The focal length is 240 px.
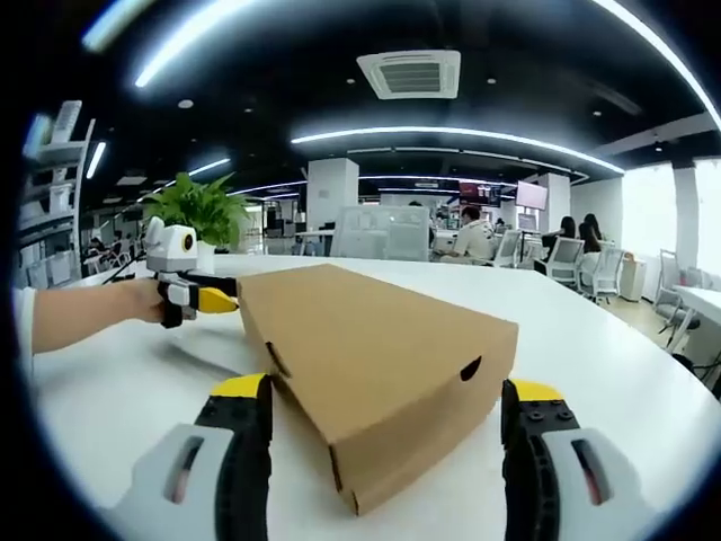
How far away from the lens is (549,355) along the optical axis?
25.6 cm

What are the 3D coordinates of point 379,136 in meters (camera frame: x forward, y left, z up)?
(3.976, -0.011, 2.626)

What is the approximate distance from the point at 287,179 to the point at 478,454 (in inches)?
229.55

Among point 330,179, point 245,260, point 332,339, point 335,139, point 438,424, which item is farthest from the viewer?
point 330,179

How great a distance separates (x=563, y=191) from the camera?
4380mm

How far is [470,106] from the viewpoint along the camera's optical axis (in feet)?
8.219

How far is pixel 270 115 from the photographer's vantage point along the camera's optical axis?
8.637 ft

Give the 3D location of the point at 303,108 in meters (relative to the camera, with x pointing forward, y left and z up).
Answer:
(2.607, 1.052, 2.331)

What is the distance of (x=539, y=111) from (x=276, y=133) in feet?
13.660

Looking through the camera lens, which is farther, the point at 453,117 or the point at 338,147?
the point at 338,147

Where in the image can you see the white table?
[586,339]

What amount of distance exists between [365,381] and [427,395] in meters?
0.028

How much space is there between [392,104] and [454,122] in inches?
43.44

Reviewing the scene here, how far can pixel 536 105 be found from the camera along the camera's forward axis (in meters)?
2.023

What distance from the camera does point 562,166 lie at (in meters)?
3.979

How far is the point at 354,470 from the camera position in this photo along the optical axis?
0.071 metres

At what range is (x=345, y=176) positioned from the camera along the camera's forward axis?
509.0cm

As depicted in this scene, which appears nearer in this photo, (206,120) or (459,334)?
(459,334)
